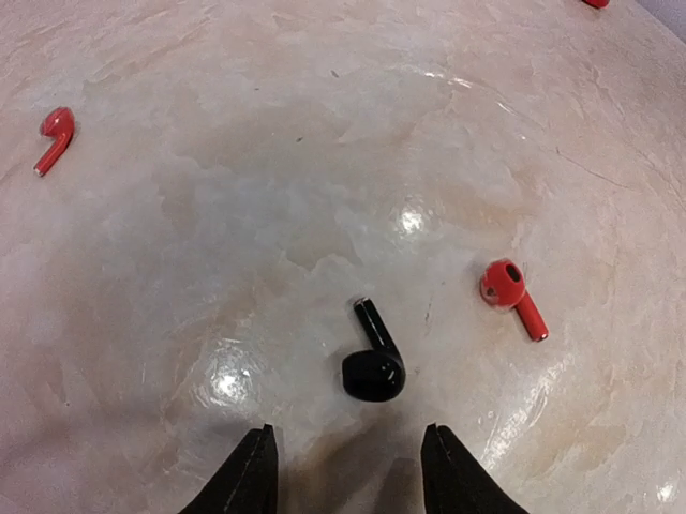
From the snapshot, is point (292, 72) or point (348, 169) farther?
point (292, 72)

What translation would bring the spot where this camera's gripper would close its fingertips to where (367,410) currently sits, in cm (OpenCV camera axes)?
(0.5, -0.6, 1.1)

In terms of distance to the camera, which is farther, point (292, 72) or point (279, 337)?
point (292, 72)

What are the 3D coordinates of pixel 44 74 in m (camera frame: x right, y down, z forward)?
(-0.174, -0.106, 0.153)

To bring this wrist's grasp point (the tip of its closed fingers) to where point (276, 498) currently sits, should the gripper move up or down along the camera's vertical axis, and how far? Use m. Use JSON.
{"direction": "down", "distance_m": 0.018}

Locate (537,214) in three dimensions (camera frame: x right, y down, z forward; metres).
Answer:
(0.080, -0.018, 0.142)

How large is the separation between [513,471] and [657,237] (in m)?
0.142

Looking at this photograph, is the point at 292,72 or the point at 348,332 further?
the point at 292,72

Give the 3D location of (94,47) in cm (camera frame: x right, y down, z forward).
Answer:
(-14.5, -12.2, 16.3)

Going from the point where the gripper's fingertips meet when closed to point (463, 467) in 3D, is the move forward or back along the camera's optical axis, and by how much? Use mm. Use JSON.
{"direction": "back", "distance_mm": 24}

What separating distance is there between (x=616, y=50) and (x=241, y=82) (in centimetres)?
31.0

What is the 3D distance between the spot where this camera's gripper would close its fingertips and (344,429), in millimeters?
8

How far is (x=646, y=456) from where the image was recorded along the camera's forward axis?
10.3 centimetres

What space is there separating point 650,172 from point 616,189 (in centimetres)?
4.5

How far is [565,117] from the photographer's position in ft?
0.571

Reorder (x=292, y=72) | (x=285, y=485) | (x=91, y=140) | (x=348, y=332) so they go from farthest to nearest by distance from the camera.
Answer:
(x=292, y=72) → (x=91, y=140) → (x=348, y=332) → (x=285, y=485)

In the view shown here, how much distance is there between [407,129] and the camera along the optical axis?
15.3 cm

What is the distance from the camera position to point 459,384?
0.111 metres

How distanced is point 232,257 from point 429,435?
82 millimetres

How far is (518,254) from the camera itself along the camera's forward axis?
0.437 feet

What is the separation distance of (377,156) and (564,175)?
3.56 inches

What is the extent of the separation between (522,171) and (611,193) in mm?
56

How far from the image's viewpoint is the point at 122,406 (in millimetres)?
96

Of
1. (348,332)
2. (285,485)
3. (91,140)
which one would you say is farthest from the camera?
(91,140)

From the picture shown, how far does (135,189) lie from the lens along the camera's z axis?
128mm

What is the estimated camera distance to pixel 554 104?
17.7 cm

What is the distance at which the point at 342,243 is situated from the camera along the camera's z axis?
5.00 inches
